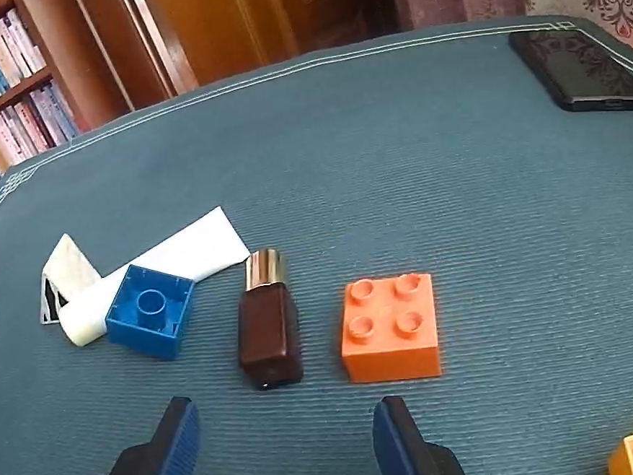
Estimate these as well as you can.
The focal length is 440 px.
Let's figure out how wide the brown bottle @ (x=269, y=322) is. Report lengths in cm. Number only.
2.2
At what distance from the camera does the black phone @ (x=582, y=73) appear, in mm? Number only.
236
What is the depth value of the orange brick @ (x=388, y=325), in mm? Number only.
143
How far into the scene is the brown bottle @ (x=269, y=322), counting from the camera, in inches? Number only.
6.4
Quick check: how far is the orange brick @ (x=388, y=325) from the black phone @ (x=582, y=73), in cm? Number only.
26.5
